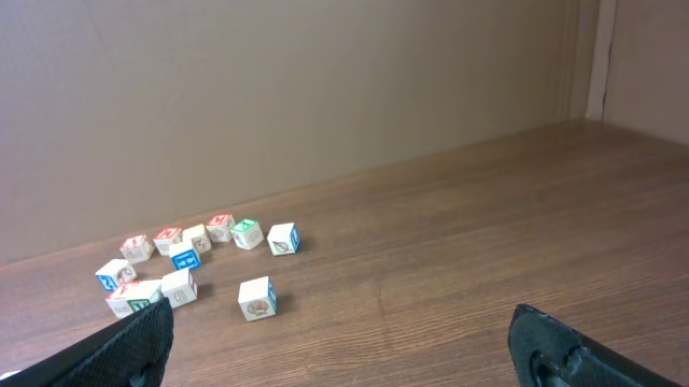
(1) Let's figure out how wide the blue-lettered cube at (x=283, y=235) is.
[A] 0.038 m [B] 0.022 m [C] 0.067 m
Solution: [A] 0.038 m
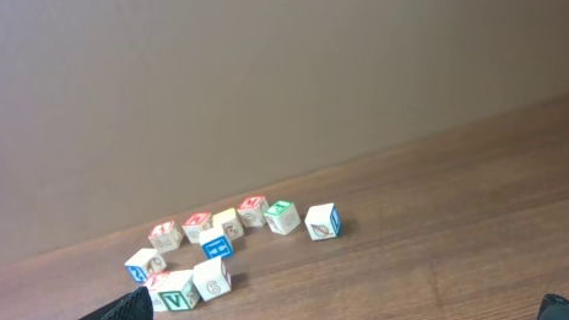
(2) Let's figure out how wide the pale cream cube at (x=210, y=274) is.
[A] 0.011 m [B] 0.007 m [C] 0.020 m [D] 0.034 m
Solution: [D] 0.034 m
